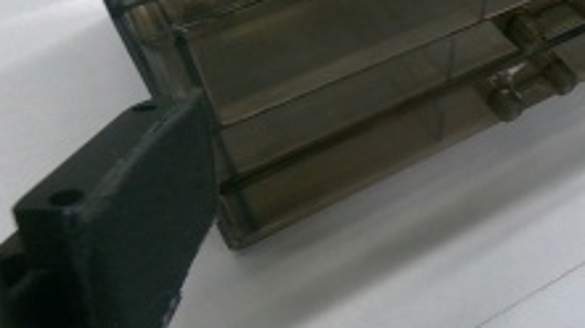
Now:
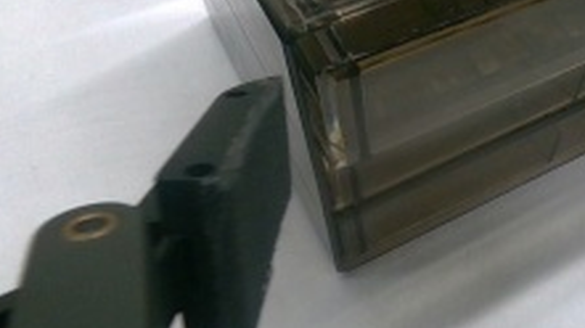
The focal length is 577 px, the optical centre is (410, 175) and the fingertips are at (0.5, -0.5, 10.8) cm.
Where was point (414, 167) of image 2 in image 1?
[288, 146]
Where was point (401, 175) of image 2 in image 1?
[275, 153]
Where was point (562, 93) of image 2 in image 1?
[435, 72]
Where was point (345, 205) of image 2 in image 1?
[222, 182]
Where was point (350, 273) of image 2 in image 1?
[243, 251]
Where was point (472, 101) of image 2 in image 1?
[329, 77]
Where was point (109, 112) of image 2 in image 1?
[14, 104]
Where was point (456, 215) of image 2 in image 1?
[349, 195]
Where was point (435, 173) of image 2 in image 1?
[314, 151]
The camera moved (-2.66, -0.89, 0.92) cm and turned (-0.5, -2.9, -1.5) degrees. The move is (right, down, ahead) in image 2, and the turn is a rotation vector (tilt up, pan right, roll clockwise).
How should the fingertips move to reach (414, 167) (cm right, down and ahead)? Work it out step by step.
In image 1: (288, 146)
Lens distortion: small
With the camera's turn undone = (288, 146) rotated by (0.5, 2.9, 1.5) degrees = (319, 138)
Parallax in x = 319 − 414 = -95 px
Pixels from centre = 319 − 410 = -91 px
Depth = (focal length × move right − pixels from centre × move ahead) ÷ parallax = (577 × (-2.66) − (-91) × 0.92) ÷ (-95) = (-1534.82 − (-83.72)) ÷ (-95) = -1451.1 ÷ (-95) = 15.3 cm
Right of the camera = (x − centre x) × depth ÷ focal length = (414 − 410) × 15.3 ÷ 577 = 0.1 cm
Down from the camera = (y − centre y) × depth ÷ focal length = (167 − 175) × 15.3 ÷ 577 = -0.2 cm
From the fingertips = (right, down, depth) − fingertips = (0.1, -0.2, 15.3) − (0.5, -0.5, 10.8) = (-0.4, 0.3, 4.5) cm
Would the fingertips close on that exact spot? no
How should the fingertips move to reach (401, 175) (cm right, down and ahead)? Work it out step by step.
In image 1: (275, 153)
Lens distortion: small
With the camera's turn undone = (275, 153) rotated by (0.5, 2.9, 1.5) degrees = (306, 145)
Parallax in x = 306 − 401 = -95 px
Pixels from centre = 306 − 410 = -104 px
Depth = (focal length × move right − pixels from centre × move ahead) ÷ parallax = (577 × (-2.66) − (-104) × 0.92) ÷ (-95) = (-1534.82 − (-95.68)) ÷ (-95) = -1439.14 ÷ (-95) = 15.1 cm
Right of the camera = (x − centre x) × depth ÷ focal length = (401 − 410) × 15.1 ÷ 577 = -0.2 cm
Down from the camera = (y − centre y) × depth ÷ focal length = (175 − 175) × 15.1 ÷ 577 = 0.0 cm
From the fingertips = (right, down, depth) − fingertips = (-0.2, 0.0, 15.1) − (0.5, -0.5, 10.8) = (-0.7, 0.5, 4.3) cm
Would the fingertips close on that exact spot? no
